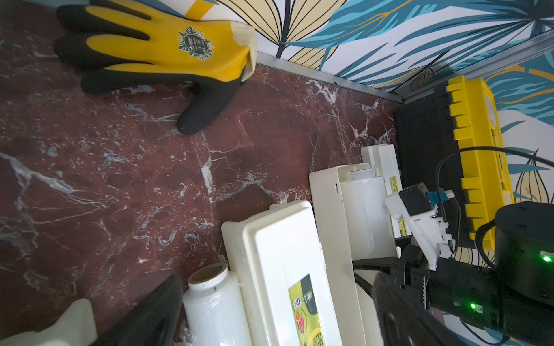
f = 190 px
Question: lateral/vertical alignment correction for the yellow glove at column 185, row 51
[m]
Answer: Shift 0.105 metres to the left and 0.104 metres up.

Question: What is the projected distance from the fingertips to the yellow glove along the approach direction (m)?
Answer: 0.198 metres or so.

